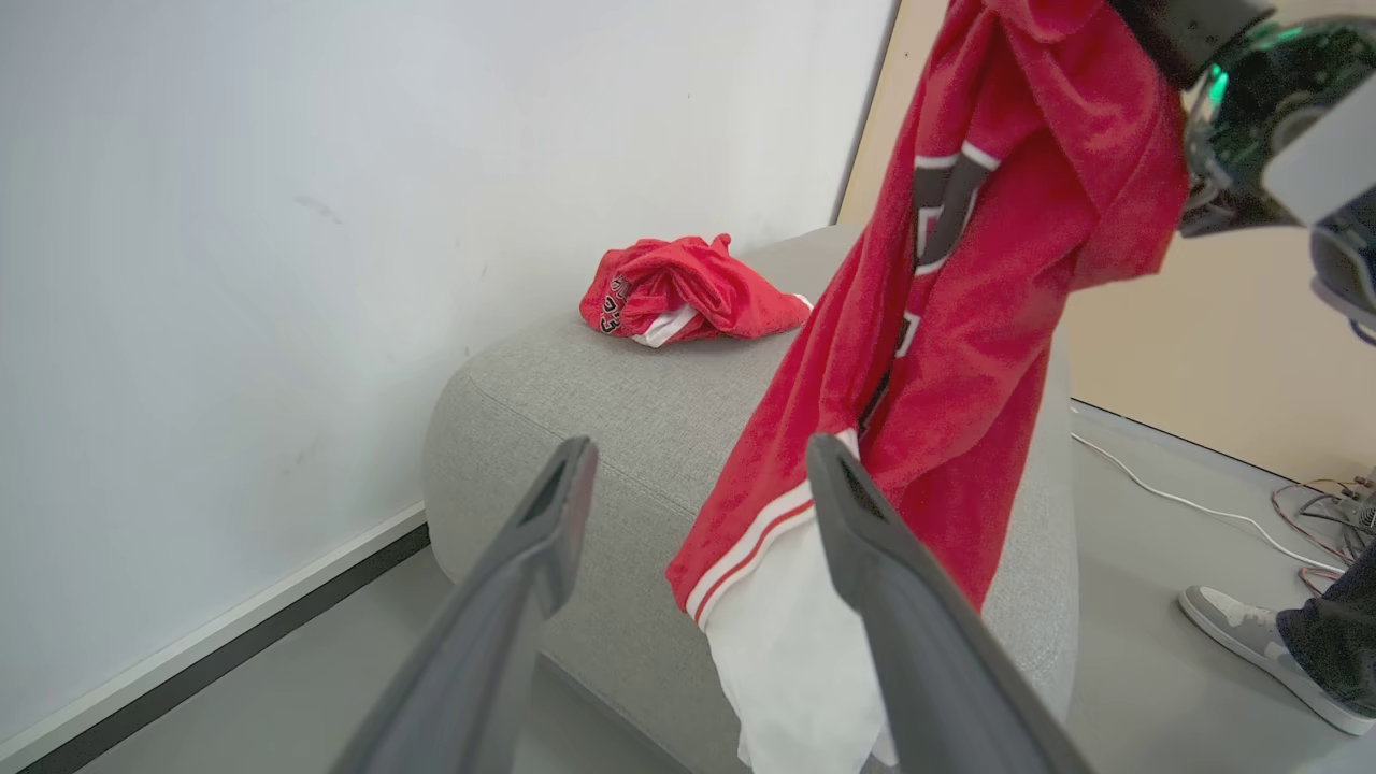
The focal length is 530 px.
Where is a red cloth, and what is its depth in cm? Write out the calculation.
Location: (675, 291)
Edge pixels: (583, 299), (767, 282)
Size in the image = √((767 − 583)² + (299 − 282)²) = 185 px
Physical size ≈ 18.1 cm
Distance from the camera = focal length × physical size ÷ size in the image = 530 × 18.1 ÷ 185 = 51.9 cm
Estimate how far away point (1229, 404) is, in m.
1.274
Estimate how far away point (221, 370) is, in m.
0.419
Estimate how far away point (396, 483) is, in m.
0.625
